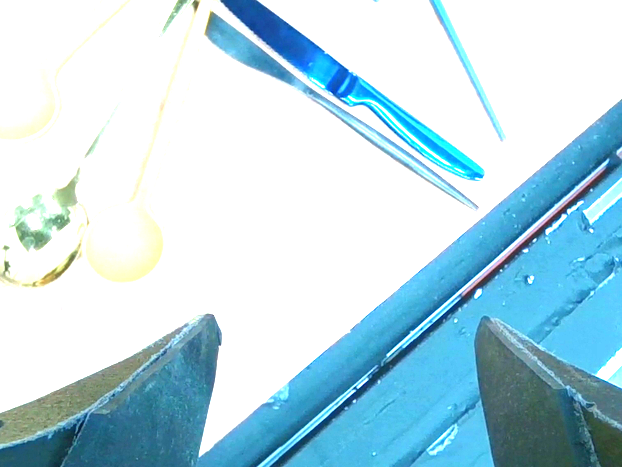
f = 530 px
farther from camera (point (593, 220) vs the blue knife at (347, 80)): point (593, 220)
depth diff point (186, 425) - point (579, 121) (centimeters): -26
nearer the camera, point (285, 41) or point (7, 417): point (7, 417)
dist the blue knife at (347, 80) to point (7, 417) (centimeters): 28
